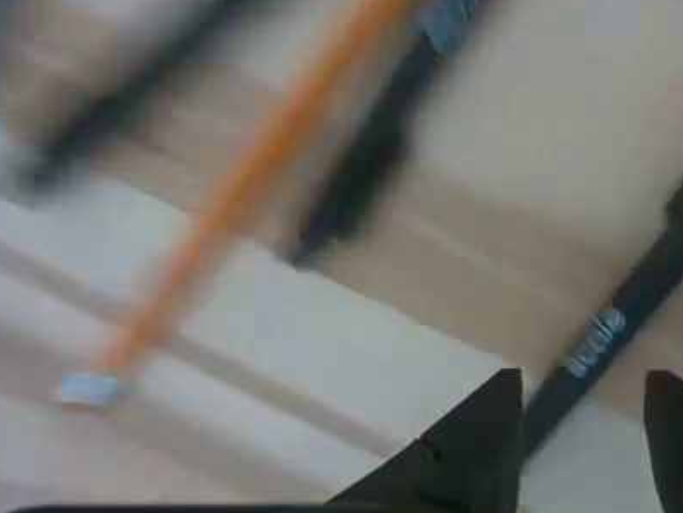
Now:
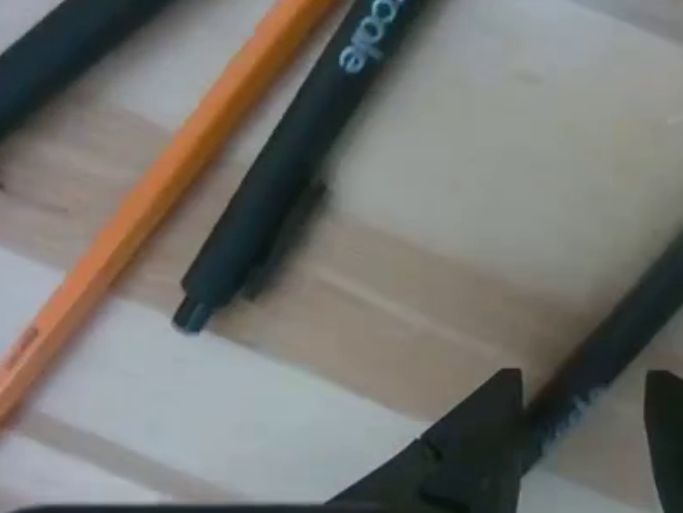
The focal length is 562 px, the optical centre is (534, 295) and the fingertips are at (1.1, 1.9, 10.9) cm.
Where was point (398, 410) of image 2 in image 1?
[467, 342]
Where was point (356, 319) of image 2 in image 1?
[433, 261]
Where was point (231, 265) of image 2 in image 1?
[328, 214]
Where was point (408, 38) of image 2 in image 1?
[482, 23]
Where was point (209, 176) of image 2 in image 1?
[314, 137]
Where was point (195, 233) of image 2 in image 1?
[301, 185]
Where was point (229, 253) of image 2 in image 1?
[327, 204]
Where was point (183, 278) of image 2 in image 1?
[291, 223]
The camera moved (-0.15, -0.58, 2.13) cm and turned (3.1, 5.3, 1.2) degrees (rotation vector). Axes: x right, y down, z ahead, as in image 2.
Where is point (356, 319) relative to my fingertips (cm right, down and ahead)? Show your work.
In image 1: (433, 261)
Lens distortion: small
Without the rotation = (433, 261) rotated by (-3.1, -5.3, -1.2) degrees = (378, 294)
Shift in y = 294 - 319 = -25 px
Pixels from centre = 294 - 295 = -1 px
Depth = (focal length * move down - pixels from centre * move ahead) / shift = (562 * (-0.58) - (-1) * 2.13) / (-25) = (-325.96 - (-2.13)) / (-25) = -323.83 / (-25) = 13.0 cm
Right of the camera = (x - centre x) * depth / focal length = (356 - 534) * 13.0 / 562 = -4.1 cm
Down from the camera = (y - centre y) * depth / focal length = (319 - 295) * 13.0 / 562 = 0.6 cm
From the fingertips = (right, down, depth) - fingertips = (-4.1, 0.6, 13.0) - (1.1, 1.9, 10.9) = (-5.2, -1.3, 2.1) cm
Between the fingers? no
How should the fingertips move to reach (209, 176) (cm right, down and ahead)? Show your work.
In image 1: (314, 137)
Lens distortion: small
Without the rotation = (314, 137) rotated by (-3.1, -5.3, -1.2) degrees = (252, 169)
Shift in x = 252 - 209 = 43 px
Pixels from centre = 252 - 534 = -282 px
Depth = (focal length * move right - pixels from centre * move ahead) / shift = (562 * (-0.15) - (-282) * 2.13) / 43 = (-84.3 - (-600.66)) / 43 = 516.36 / 43 = 12.0 cm
Right of the camera = (x - centre x) * depth / focal length = (209 - 534) * 12.0 / 562 = -6.9 cm
Down from the camera = (y - centre y) * depth / focal length = (176 - 295) * 12.0 / 562 = -2.5 cm
From the fingertips = (right, down, depth) - fingertips = (-6.9, -2.5, 12.0) - (1.1, 1.9, 10.9) = (-8.0, -4.4, 1.1) cm
Between the fingers? no
